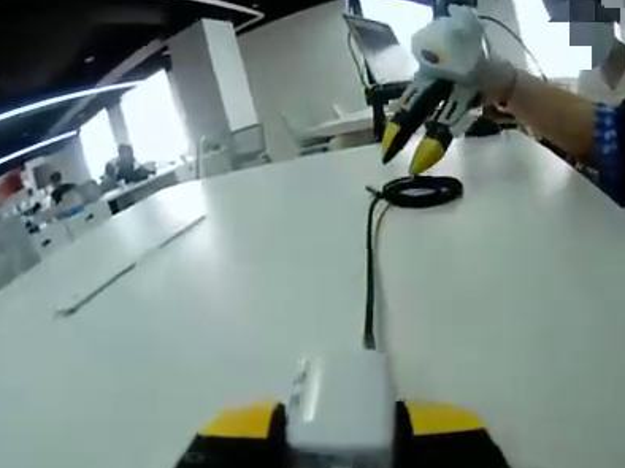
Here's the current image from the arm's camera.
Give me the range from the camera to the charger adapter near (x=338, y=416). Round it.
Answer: 8 centimetres
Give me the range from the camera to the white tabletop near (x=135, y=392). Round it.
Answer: 18 centimetres
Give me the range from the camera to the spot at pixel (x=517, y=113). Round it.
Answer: 36 centimetres
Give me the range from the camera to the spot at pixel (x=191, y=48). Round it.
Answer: 385 centimetres
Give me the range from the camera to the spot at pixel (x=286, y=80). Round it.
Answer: 483 centimetres
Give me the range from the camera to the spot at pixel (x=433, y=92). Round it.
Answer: 36 centimetres
